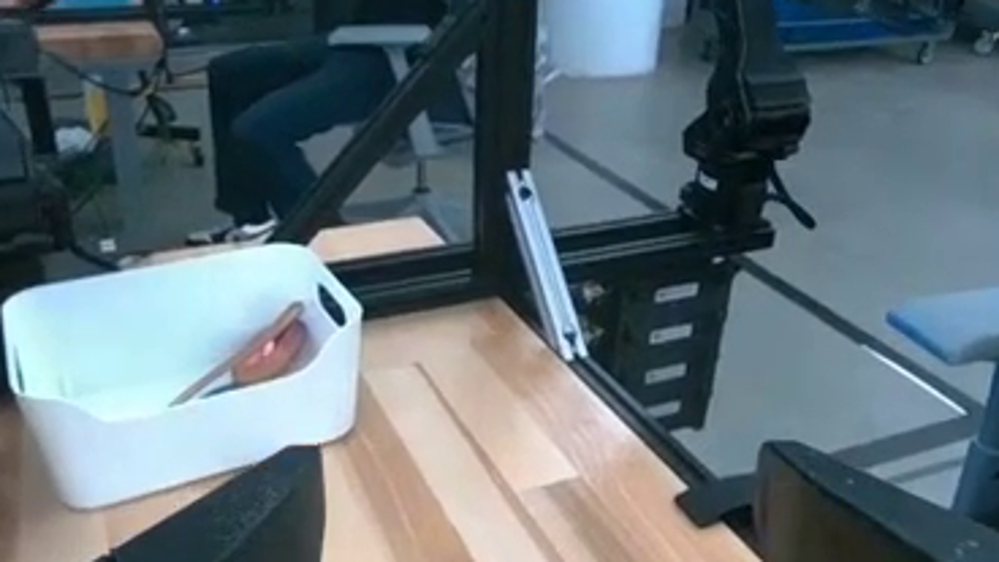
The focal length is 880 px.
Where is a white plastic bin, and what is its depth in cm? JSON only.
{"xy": [118, 335], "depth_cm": 59.4}
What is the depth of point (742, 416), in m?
2.237
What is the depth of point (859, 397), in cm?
232.6
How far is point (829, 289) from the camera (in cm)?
277.1
